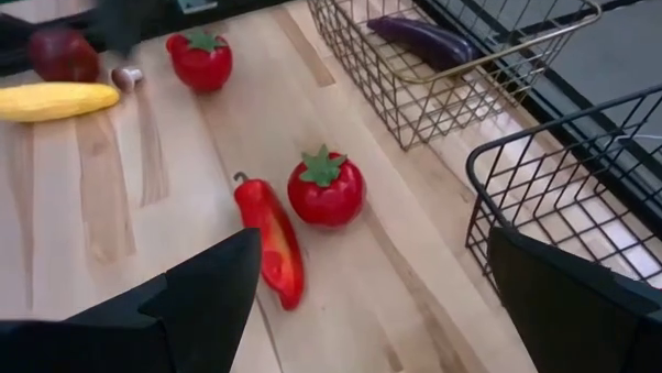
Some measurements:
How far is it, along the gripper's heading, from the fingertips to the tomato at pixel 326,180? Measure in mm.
Approx. 183 millimetres.

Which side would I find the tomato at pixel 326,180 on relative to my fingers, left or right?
Left, I think.

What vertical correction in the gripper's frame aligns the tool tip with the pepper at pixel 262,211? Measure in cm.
Move the gripper 7.7 centimetres down.

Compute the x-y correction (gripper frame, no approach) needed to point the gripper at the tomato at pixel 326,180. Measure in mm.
Move the gripper 30 millimetres left and 46 millimetres down.

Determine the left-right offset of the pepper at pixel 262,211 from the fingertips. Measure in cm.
Best guess: 8.8 centimetres left.

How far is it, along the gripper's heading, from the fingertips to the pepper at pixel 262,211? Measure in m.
0.192 metres ahead.

